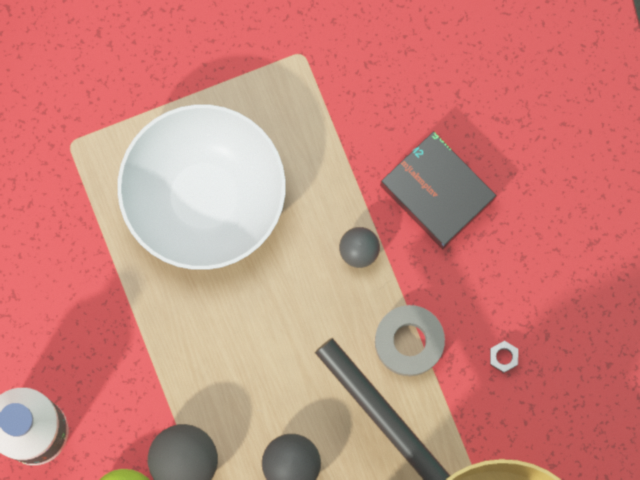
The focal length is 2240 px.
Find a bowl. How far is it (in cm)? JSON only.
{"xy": [201, 187], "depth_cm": 218.2}
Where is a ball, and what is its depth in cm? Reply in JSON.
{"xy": [182, 454], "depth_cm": 207.9}
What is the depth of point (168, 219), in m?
2.176
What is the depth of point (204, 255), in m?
2.153
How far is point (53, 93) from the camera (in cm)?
220.1
